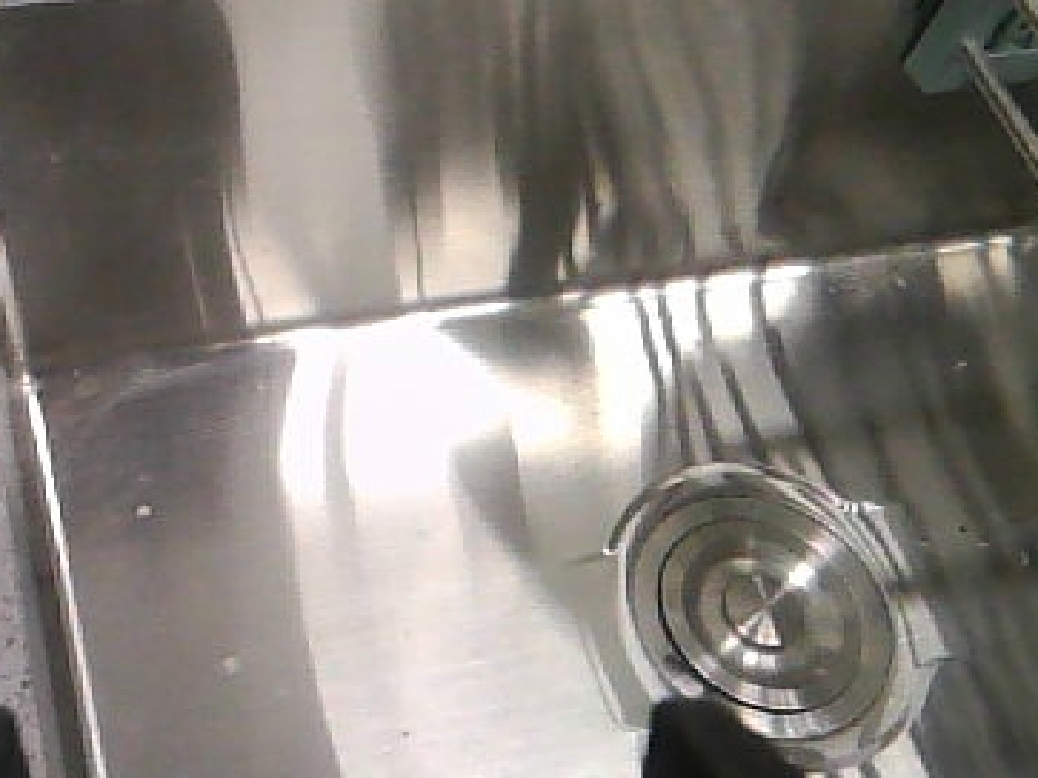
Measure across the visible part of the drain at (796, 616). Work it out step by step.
Real size ≈ 13.8 cm
Opposite edges: (616, 533), (927, 676)
Apparent size = √((927 - 616)² + (676 - 533)²) = 342 px
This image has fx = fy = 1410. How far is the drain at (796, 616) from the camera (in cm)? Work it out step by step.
Depth = focal length · real size / apparent size = 1410 · 13.8 / 342 = 56.9 cm
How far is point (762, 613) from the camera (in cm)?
58.6
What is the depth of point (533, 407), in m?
0.616
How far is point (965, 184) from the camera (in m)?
0.652
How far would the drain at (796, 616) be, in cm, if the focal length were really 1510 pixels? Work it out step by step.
Depth = focal length · real size / apparent size = 1510 · 13.8 / 342 = 60.9 cm
